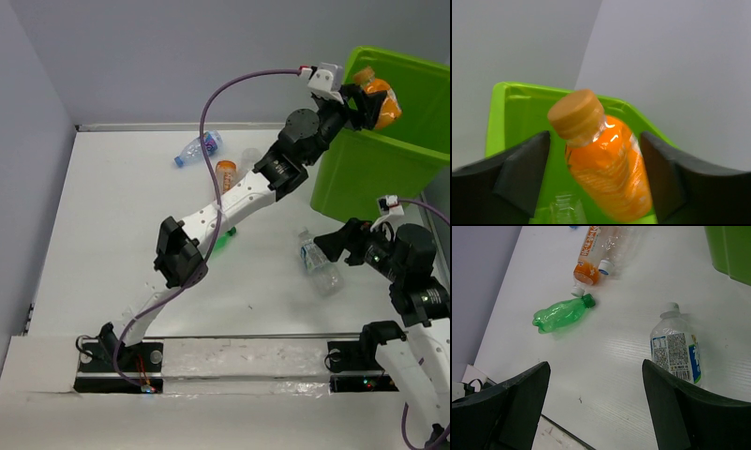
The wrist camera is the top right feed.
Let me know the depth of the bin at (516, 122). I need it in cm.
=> approximately 34.0 cm
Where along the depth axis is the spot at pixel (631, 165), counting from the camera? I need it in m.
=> approximately 0.145 m
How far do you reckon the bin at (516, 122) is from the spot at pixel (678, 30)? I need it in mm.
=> approximately 399 mm
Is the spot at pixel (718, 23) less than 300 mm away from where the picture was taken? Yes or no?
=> no
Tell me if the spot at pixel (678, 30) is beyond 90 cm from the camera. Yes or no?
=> no
